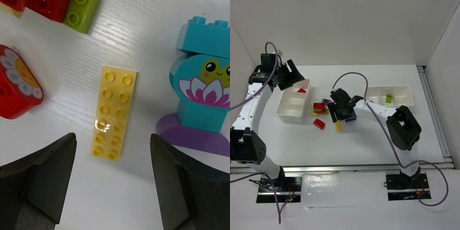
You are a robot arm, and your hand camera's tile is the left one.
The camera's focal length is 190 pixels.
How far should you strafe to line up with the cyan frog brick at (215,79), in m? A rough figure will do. Roughly 0.08 m right for the cyan frog brick at (215,79).
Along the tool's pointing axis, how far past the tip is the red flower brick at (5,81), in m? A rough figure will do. Roughly 0.04 m.
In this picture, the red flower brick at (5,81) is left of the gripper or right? That's left.
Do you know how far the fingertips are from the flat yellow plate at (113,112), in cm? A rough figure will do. About 4 cm from the flat yellow plate at (113,112).
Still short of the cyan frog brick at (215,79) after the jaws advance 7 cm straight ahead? No.
